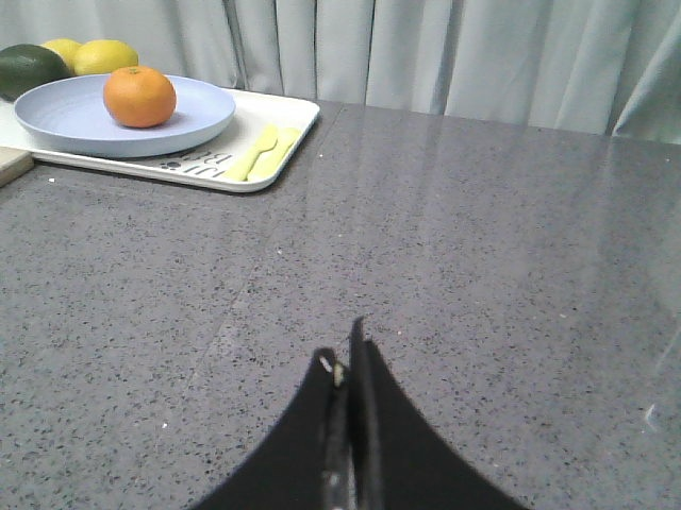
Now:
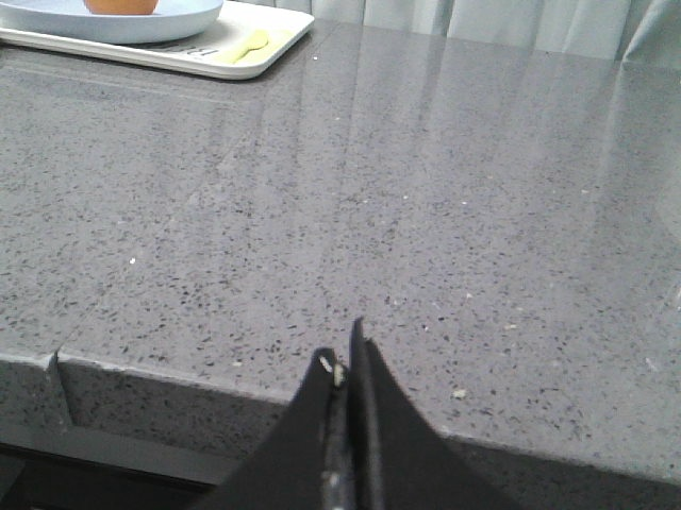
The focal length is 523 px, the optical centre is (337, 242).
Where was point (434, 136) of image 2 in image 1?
[428, 251]
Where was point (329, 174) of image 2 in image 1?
[332, 308]
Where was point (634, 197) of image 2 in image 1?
[609, 319]
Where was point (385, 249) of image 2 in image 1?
hidden
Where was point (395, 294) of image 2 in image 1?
hidden
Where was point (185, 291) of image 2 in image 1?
[208, 460]
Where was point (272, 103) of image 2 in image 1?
[281, 219]
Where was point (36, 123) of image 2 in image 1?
[74, 263]
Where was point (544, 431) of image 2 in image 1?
out of view
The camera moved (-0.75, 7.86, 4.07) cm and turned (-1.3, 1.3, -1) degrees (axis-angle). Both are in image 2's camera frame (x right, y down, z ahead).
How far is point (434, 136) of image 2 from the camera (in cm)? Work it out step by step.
Same point in image 1: (428, 251)
Lens distortion: small
Corrected for the turn = (428, 251) rotated by (1.3, -1.3, 1) degrees = (416, 241)
Shift in y = 241 - 136 = 105 px
Pixels from centre = 241 - 242 = -1 px
Depth = (focal length * move down - pixels from centre * move ahead) / shift = (523 * 7.86 - (-1) * 4.07) / 105 = (4110.78 - (-4.07)) / 105 = 4114.85 / 105 = 39.2 cm
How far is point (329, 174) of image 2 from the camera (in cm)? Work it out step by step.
Same point in image 1: (332, 308)
Lens distortion: small
Corrected for the turn = (332, 308) rotated by (1.3, -1.3, 1) degrees = (319, 296)
Shift in y = 296 - 174 = 122 px
Pixels from centre = 296 - 242 = 54 px
Depth = (focal length * move down - pixels from centre * move ahead) / shift = (523 * 7.86 - 54 * 4.07) / 122 = (4110.78 - 219.78) / 122 = 3891 / 122 = 31.9 cm
